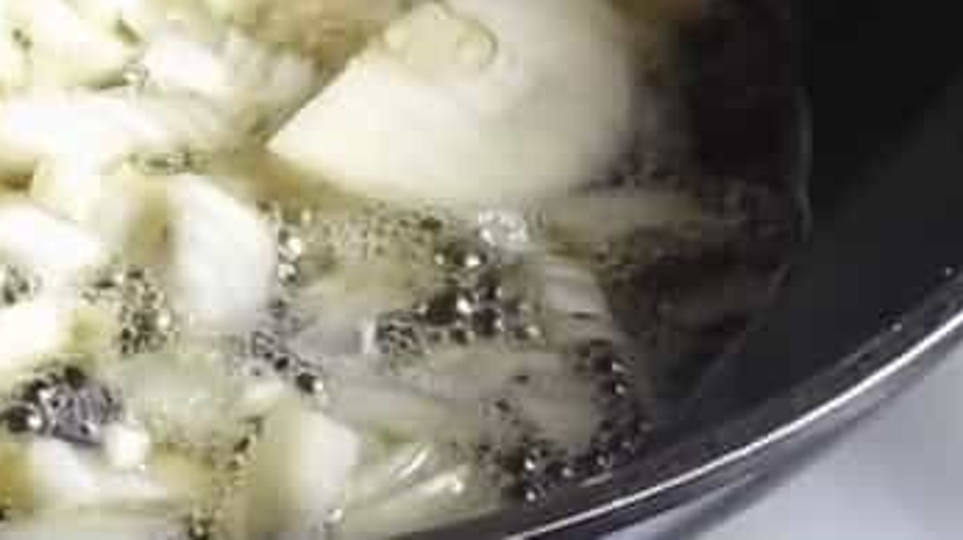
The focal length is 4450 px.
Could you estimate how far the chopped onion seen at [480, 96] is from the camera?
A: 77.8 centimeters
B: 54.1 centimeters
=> B
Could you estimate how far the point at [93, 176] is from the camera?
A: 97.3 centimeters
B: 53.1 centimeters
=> B
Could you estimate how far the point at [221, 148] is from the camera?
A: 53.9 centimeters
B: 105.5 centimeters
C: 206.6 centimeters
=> A
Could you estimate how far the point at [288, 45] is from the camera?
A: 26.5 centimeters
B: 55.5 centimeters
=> B
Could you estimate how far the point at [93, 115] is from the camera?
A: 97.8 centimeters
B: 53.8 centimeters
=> B
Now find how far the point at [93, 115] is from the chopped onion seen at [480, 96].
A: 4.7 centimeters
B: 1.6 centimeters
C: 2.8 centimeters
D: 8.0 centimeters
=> A
